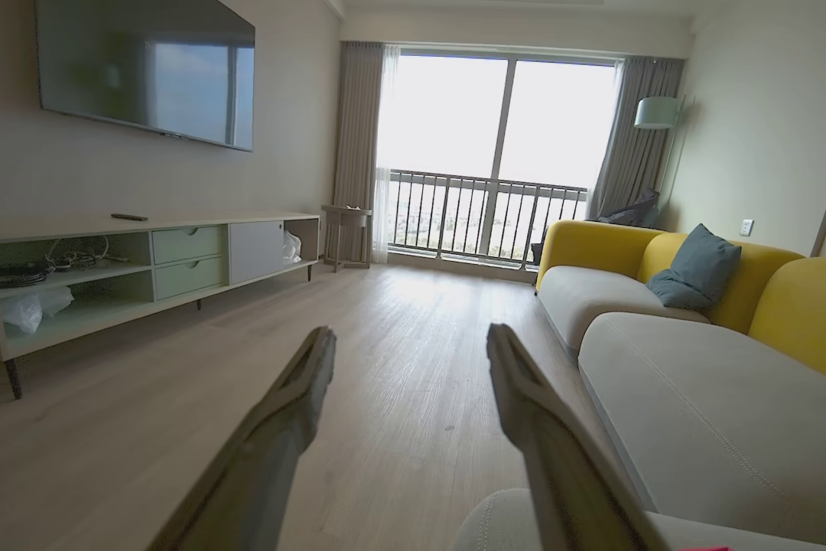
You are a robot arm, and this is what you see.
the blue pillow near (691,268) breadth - 32 centimeters.
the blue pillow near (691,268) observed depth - 149 centimeters.
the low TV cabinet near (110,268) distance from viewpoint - 133 centimeters.
